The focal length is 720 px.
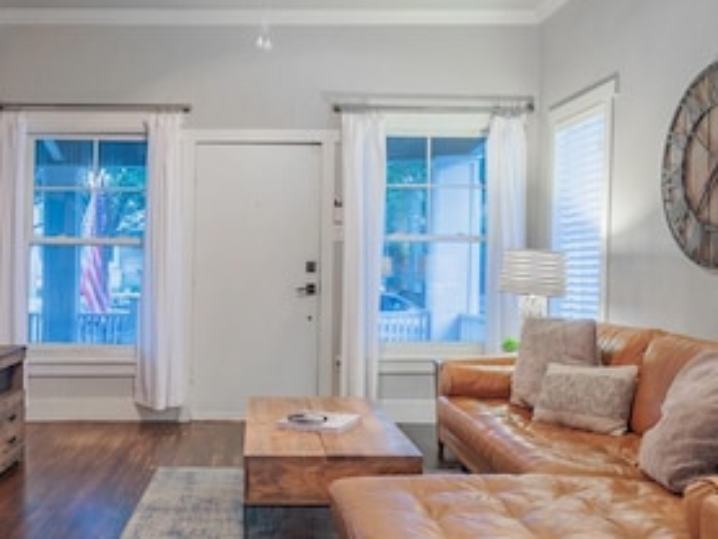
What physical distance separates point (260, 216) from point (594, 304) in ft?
7.45

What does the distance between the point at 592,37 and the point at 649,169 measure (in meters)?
1.09

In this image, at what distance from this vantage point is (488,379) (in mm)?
4025

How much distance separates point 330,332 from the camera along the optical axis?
525cm

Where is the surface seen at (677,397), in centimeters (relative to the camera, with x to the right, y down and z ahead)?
(106, 44, 267)

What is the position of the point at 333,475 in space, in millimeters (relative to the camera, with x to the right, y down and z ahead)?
(-108, 733, 2552)

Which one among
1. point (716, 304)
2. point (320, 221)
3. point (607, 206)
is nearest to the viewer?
point (716, 304)

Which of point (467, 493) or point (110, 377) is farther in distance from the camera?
point (110, 377)

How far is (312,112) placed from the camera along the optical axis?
522 centimetres

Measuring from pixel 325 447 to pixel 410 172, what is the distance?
3.10 meters

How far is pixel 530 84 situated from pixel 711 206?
2.23 m

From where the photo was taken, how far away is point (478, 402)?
12.9 ft

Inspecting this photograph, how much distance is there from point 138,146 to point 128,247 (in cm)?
74

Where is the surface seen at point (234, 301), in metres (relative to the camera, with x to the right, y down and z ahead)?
(-0.94, 0.24, 5.18)

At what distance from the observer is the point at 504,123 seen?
5.34 meters

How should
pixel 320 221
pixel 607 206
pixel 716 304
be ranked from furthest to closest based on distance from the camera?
pixel 320 221
pixel 607 206
pixel 716 304

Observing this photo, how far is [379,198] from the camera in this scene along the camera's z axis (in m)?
5.18

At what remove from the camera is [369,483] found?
7.36 feet

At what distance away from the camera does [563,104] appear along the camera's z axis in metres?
5.01

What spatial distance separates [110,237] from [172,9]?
167 centimetres

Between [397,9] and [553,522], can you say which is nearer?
[553,522]

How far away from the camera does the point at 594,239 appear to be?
4656mm

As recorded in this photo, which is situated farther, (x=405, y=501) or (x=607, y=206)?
(x=607, y=206)
